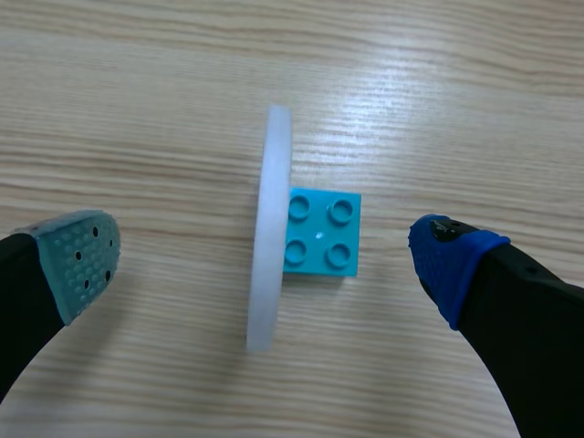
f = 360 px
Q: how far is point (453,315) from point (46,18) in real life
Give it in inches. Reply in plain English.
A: I'd say 8.5 inches.
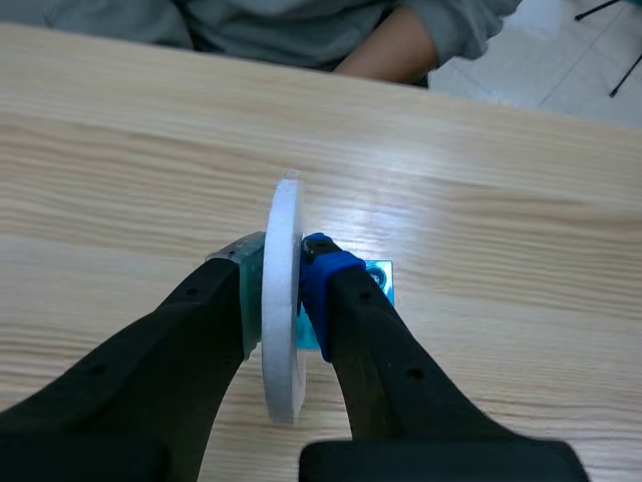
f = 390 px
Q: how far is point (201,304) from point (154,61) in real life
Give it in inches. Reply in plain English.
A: I'd say 10.5 inches.
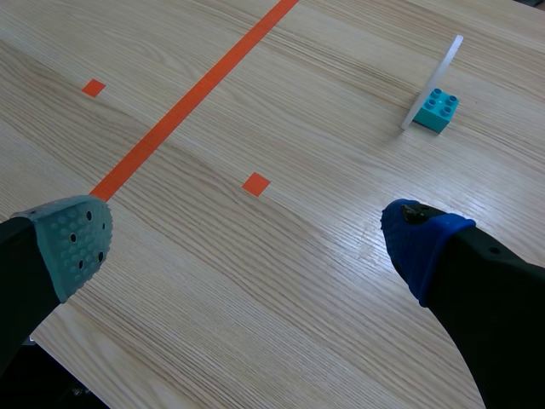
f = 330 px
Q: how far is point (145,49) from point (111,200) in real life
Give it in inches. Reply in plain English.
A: I'd say 7.8 inches.
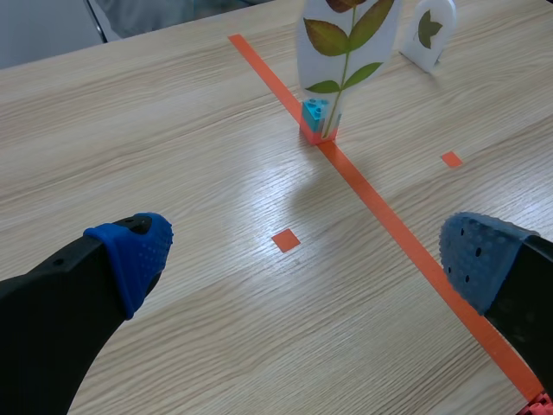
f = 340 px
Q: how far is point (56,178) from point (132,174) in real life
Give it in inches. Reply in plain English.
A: I'd say 3.0 inches.
